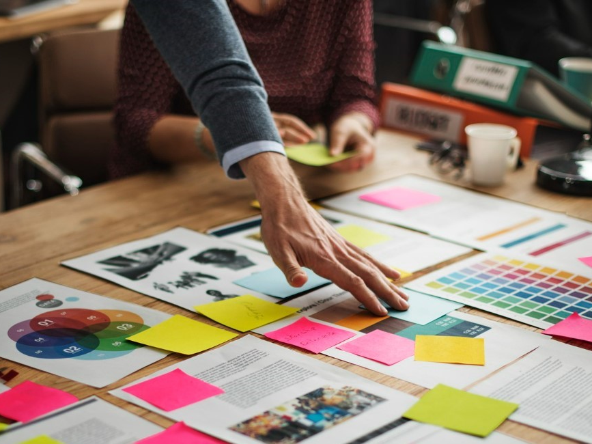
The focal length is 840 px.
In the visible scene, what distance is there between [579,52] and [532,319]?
2292 millimetres

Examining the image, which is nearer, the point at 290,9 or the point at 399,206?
the point at 399,206

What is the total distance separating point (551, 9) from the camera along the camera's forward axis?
10.8 ft

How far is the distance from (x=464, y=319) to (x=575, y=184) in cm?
64

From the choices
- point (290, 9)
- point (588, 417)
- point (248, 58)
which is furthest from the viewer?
point (290, 9)

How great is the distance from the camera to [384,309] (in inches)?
43.2

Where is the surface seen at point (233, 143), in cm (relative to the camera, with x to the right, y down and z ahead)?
(-9, -12, 123)

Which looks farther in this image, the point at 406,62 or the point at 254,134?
the point at 406,62

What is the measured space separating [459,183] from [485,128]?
13cm

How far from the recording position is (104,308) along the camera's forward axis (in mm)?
1082

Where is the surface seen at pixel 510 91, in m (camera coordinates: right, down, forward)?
(0.48, -0.29, 1.90)

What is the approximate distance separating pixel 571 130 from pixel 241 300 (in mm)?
1172

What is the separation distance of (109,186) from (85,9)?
1870 mm

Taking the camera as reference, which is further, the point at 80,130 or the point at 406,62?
the point at 406,62

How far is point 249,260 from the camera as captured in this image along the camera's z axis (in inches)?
50.2

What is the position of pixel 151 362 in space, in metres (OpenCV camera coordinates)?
(-0.16, 0.16, 0.95)

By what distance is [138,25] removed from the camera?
175 cm

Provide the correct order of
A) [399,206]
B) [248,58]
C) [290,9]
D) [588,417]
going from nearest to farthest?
[588,417], [248,58], [399,206], [290,9]

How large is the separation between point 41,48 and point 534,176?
127cm

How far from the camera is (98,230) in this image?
1376mm

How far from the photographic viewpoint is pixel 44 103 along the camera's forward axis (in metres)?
2.20

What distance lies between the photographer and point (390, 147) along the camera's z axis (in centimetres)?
192

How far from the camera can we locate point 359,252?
119 centimetres
